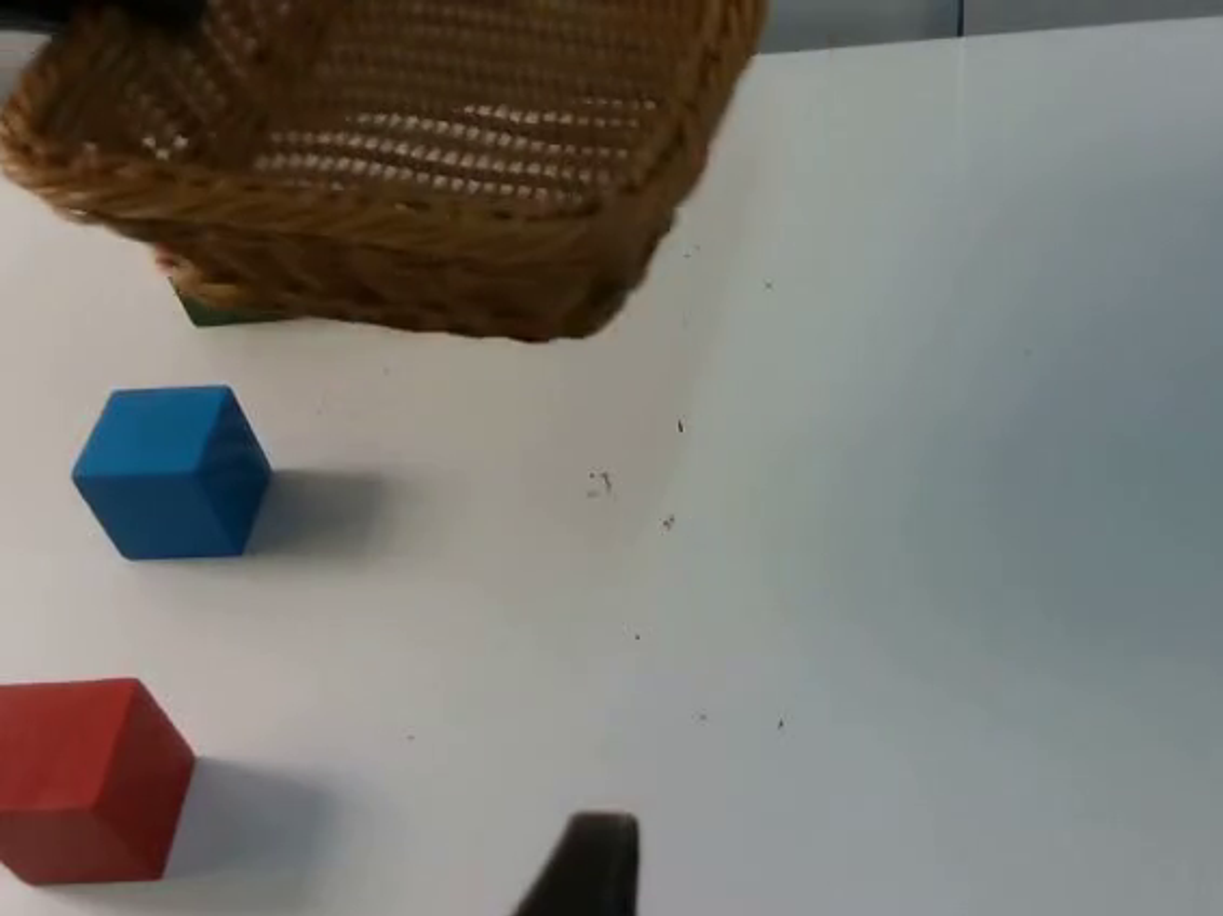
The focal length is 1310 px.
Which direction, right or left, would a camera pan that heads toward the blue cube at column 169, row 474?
left

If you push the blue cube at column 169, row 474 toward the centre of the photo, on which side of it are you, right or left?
left

